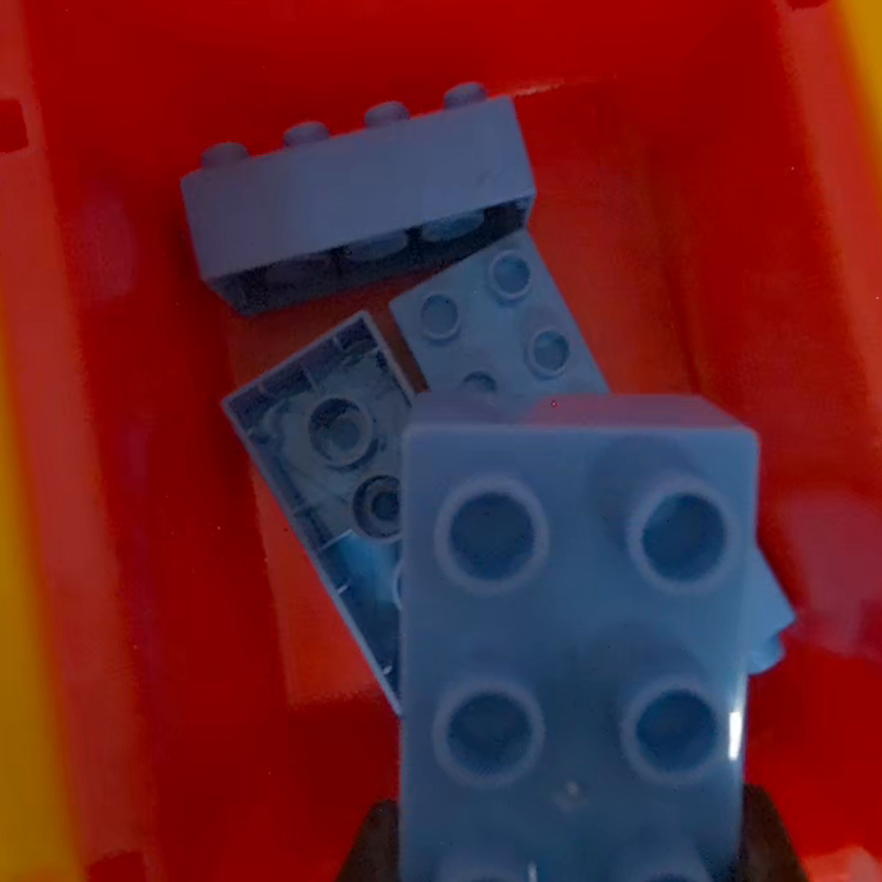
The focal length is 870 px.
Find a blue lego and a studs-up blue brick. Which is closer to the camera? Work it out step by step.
Blue lego: pixel (322, 417), depth: about 16.6 cm
Studs-up blue brick: pixel (536, 878), depth: about 7.3 cm
Compare the depths: 7.3 < 16.6
Closer to the camera: studs-up blue brick
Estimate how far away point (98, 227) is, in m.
0.13
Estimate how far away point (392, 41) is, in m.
0.17
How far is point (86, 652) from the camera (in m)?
0.11
